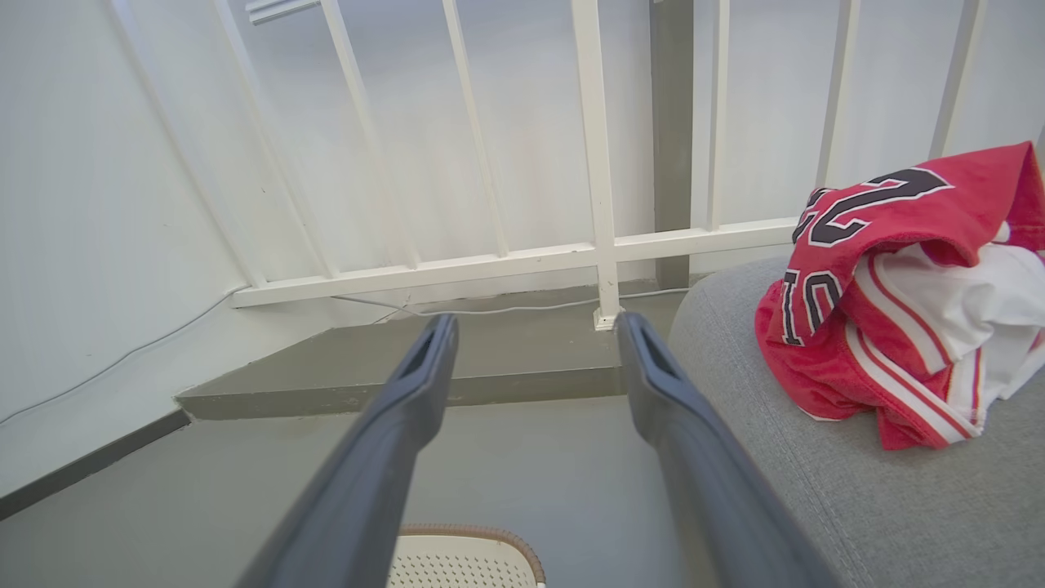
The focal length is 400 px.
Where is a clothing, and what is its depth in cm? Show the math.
Pixel: (901, 313)
Edge pixels: (884, 174), (934, 446)
Apparent size = √((934 - 884)² + (446 - 174)²) = 277 px
Physical size ≈ 16.0 cm
Depth = focal length · physical size / apparent size = 400 · 16.0 / 277 = 23.1 cm
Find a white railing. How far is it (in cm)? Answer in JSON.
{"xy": [738, 235], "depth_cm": 74.3}
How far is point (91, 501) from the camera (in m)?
0.761
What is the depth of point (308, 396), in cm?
86.3
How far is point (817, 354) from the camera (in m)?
0.273
